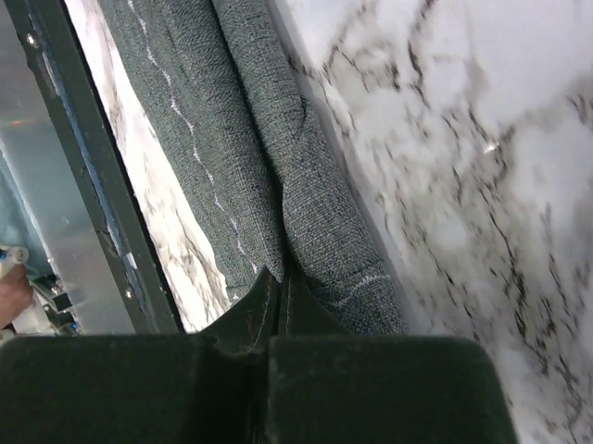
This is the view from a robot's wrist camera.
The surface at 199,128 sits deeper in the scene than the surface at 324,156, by twenty-six millimetres.
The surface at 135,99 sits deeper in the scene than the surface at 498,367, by one hundred nine millimetres.
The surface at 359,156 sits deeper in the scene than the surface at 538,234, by thirty millimetres.
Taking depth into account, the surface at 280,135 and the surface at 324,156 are sixteen millimetres apart.
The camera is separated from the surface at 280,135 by one hundred twenty millimetres.
